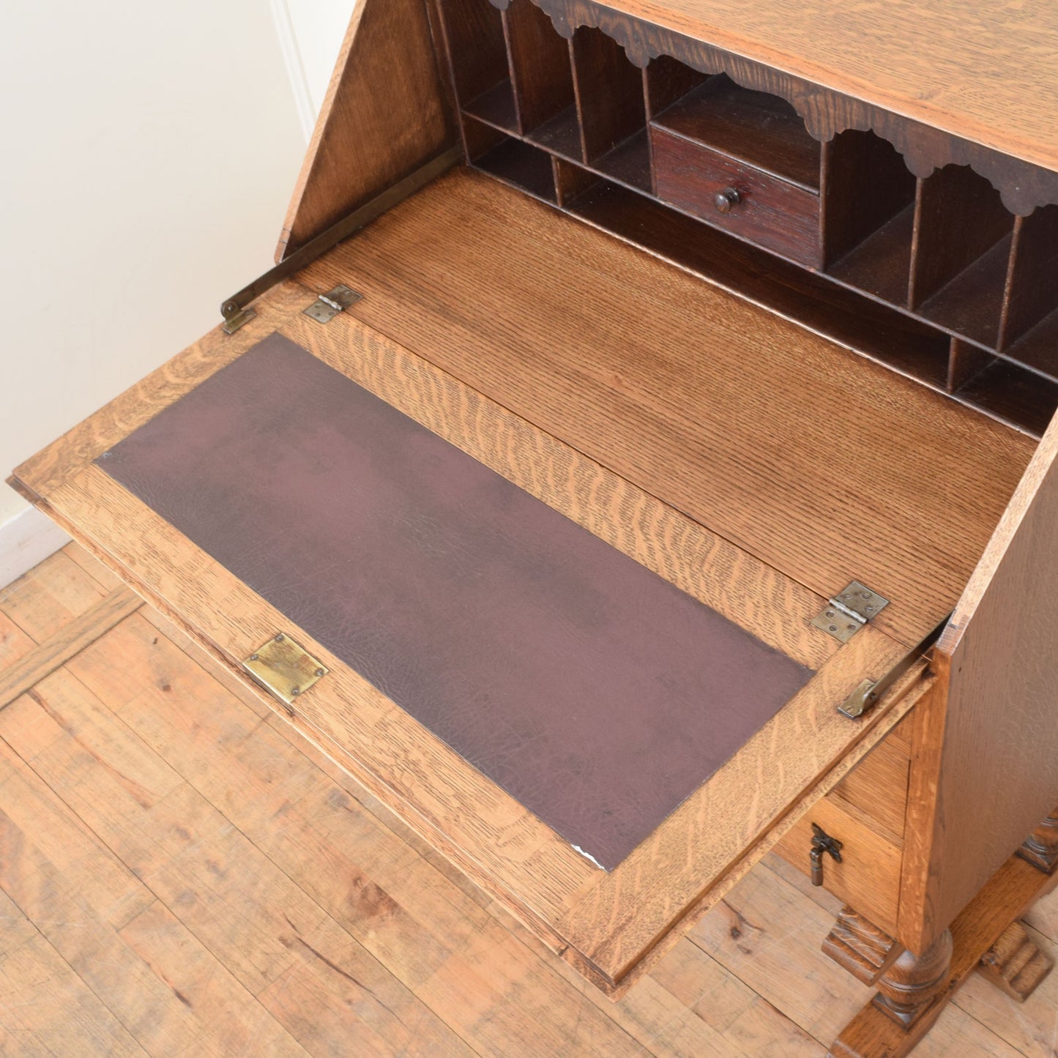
**Question:** distance camera the oak veneer panel at <418, 755>
I need it in centimetres. Just the number.
**Answer:** 151

**Question:** How far is the maroon leather writing surface at <459, 594> from where the picture was taken? I need it in centimetres. Just the number.
**Answer:** 160

